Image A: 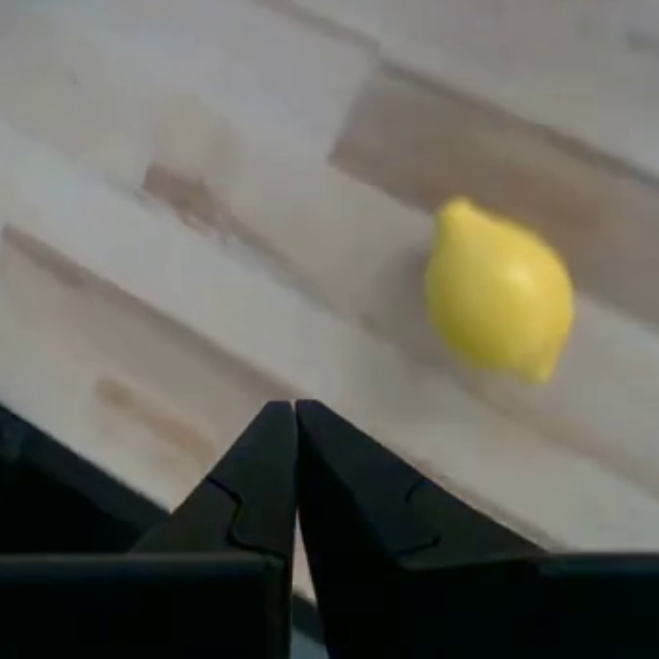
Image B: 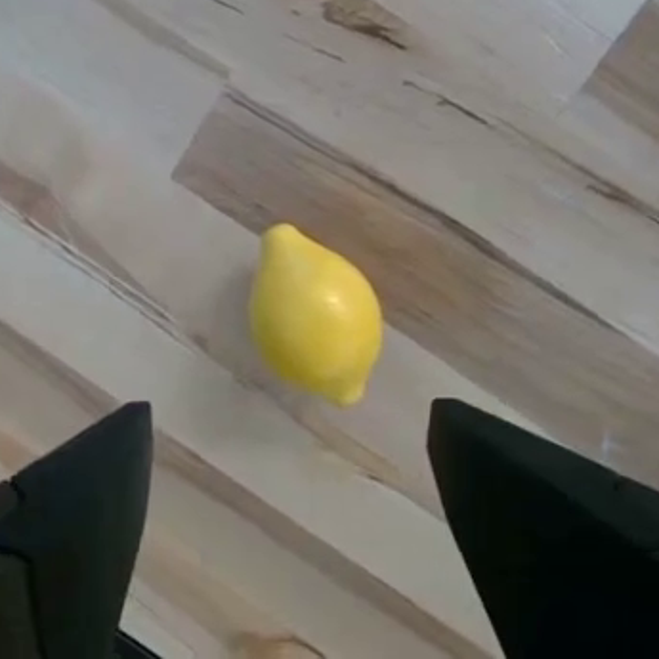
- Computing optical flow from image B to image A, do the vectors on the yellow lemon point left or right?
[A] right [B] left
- [A]
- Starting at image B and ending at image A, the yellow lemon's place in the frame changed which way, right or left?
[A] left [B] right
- [B]
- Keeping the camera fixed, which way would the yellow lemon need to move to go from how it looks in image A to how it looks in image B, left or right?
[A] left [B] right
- [A]
